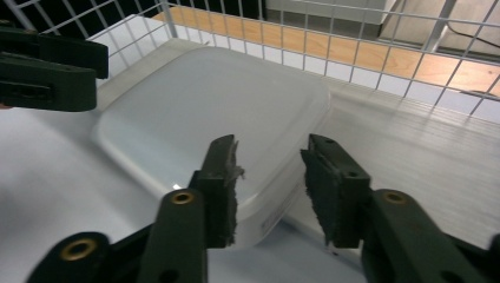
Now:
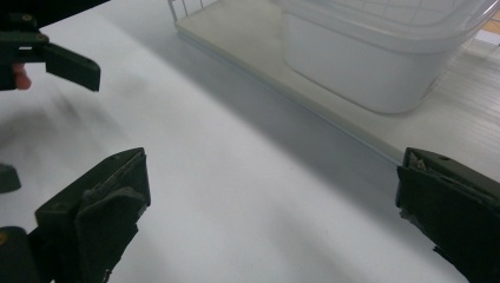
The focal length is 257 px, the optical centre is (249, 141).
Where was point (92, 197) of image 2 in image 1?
on the gripper
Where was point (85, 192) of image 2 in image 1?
on the gripper
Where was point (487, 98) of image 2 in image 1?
[370, 145]
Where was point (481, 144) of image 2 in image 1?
hidden
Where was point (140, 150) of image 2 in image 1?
on the gripper
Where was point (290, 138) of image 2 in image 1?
hidden
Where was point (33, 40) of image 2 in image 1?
moved
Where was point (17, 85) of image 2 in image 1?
moved
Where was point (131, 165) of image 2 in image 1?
on the gripper
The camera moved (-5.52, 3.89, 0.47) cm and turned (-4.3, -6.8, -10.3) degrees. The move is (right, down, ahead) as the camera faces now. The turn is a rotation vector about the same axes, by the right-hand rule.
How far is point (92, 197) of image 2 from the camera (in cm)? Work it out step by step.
In image 1: it moves with the camera, so can't triangulate
Depth by eye ~ 6.2 cm
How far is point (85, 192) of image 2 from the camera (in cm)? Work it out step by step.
In image 1: it moves with the camera, so can't triangulate
Depth by eye ~ 6.2 cm
